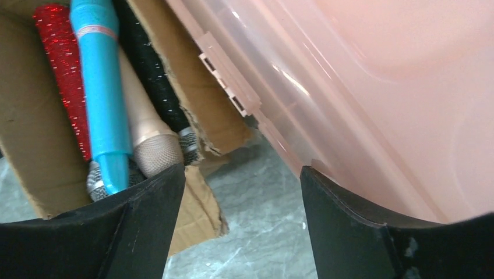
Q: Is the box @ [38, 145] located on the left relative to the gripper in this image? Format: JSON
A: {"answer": true}
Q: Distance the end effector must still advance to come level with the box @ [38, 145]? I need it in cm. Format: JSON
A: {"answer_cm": 5.8}
